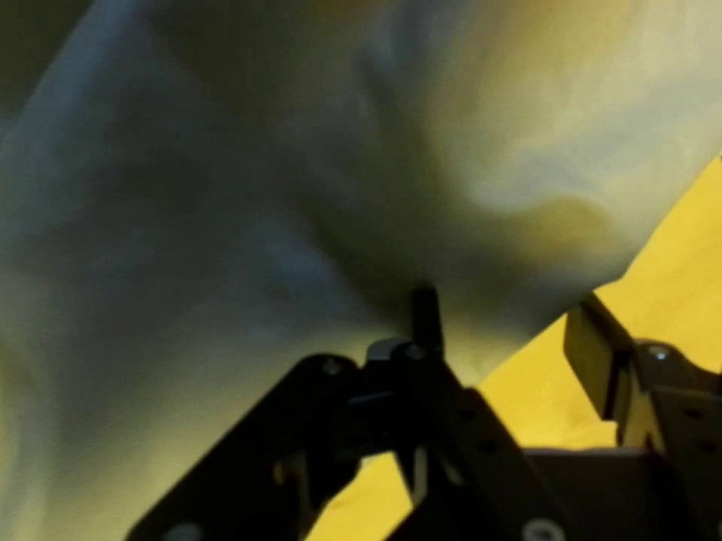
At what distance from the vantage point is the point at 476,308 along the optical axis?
0.158 meters

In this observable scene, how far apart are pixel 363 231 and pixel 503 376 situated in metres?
0.111

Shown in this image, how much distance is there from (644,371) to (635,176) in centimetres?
6.2

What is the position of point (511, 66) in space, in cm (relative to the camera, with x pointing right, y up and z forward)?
(3.7, 5.0, 13.2)

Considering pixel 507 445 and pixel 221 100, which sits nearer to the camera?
pixel 507 445

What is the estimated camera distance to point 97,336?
0.481ft

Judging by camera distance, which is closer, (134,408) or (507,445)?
(507,445)

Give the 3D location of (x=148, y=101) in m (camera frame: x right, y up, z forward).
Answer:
(-0.046, 0.037, 0.123)

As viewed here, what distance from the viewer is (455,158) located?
138 mm

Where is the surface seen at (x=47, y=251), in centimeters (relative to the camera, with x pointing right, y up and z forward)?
(-7.2, 0.4, 13.4)

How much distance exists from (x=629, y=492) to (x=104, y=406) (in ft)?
0.439

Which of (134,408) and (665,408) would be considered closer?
(665,408)

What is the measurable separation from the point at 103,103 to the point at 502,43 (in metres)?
0.091

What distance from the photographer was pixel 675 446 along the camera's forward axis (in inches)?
3.34

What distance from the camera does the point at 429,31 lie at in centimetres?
13.0

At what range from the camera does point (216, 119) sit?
0.129 metres

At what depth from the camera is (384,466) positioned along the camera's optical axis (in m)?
0.234

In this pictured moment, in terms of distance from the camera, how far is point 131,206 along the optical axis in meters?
0.134

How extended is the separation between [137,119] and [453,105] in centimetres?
7.2

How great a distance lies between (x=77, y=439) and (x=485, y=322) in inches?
4.70

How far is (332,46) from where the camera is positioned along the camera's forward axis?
127 mm
